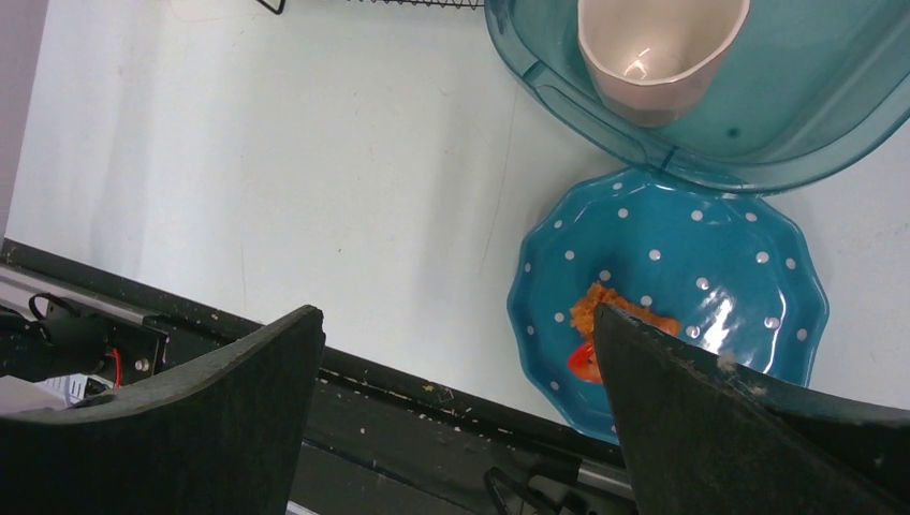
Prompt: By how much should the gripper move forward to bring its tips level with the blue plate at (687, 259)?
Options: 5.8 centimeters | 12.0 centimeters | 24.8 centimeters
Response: 12.0 centimeters

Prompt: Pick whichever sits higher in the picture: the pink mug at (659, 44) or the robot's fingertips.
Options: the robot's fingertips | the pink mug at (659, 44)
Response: the pink mug at (659, 44)

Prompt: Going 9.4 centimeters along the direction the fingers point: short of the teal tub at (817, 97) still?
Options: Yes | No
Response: Yes

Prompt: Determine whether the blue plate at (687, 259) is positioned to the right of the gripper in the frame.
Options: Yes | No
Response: Yes

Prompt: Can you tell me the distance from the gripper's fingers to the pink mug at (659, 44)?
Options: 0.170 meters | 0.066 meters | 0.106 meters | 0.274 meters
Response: 0.274 meters

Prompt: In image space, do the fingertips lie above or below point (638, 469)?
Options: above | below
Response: above

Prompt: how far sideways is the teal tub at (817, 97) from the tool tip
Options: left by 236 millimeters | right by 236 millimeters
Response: right by 236 millimeters

